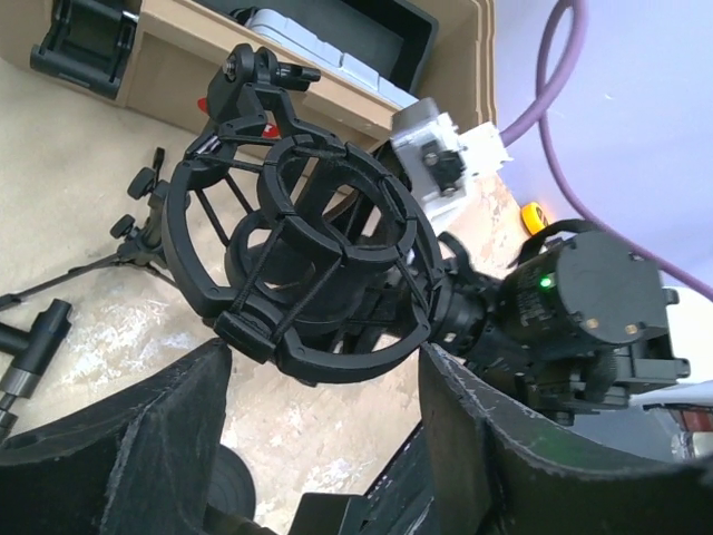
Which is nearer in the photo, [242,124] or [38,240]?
[242,124]

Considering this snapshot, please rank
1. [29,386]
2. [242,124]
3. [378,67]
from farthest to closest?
[378,67] → [29,386] → [242,124]

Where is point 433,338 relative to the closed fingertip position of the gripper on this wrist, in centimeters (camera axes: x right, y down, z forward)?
(5.5, 1.6, 13.6)

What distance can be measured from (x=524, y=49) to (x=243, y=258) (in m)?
0.65

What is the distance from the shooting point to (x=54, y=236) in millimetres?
399

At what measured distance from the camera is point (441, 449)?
4.49 inches

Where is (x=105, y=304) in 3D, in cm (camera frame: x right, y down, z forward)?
(-21.6, 3.2, 40.7)

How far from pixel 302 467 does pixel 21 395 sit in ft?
0.82

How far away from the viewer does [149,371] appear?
0.41 metres

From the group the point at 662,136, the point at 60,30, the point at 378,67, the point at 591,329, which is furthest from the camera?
the point at 662,136

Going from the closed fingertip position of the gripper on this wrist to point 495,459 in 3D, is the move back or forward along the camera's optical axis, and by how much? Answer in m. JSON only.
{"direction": "back", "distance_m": 0.072}

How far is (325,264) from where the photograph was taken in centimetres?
13.9

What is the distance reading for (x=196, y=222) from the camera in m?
0.47

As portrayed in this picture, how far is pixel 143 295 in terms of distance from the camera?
42.5 centimetres

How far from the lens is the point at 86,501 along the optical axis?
0.07 meters

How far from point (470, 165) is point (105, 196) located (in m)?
0.34

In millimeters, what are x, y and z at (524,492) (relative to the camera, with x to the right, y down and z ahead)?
(22, 30, 64)

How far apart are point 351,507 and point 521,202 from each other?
64.1 centimetres

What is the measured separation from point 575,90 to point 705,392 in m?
0.42

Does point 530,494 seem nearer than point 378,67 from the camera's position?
Yes

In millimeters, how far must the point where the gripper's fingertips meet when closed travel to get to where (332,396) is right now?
370

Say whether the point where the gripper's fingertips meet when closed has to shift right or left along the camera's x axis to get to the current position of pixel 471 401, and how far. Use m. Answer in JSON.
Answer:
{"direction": "right", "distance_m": 0.033}

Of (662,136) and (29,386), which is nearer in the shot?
(29,386)

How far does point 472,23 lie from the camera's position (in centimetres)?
53.6

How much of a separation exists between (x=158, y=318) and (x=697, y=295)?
1.362 feet

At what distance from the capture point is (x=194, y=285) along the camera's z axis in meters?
0.13

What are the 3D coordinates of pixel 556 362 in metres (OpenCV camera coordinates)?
(0.127, 0.061, 0.304)
